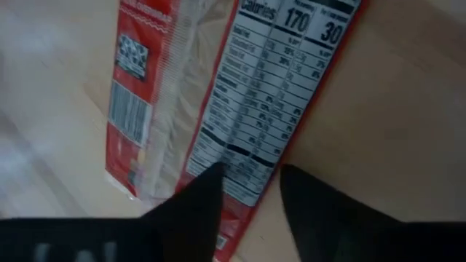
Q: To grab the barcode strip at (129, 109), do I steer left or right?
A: left
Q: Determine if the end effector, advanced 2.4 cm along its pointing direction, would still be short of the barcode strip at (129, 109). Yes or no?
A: no
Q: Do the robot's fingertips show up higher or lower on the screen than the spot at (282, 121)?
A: lower
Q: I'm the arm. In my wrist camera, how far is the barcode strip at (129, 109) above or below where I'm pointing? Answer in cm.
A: 2.8 up
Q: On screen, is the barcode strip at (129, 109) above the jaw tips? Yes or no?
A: yes
